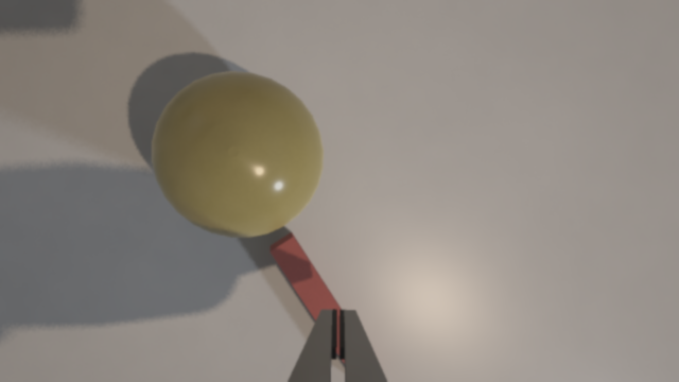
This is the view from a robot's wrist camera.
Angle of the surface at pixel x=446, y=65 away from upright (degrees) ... 90
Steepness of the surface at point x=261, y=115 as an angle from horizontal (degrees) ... 26
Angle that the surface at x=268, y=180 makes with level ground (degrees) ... 24
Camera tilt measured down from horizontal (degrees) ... 79
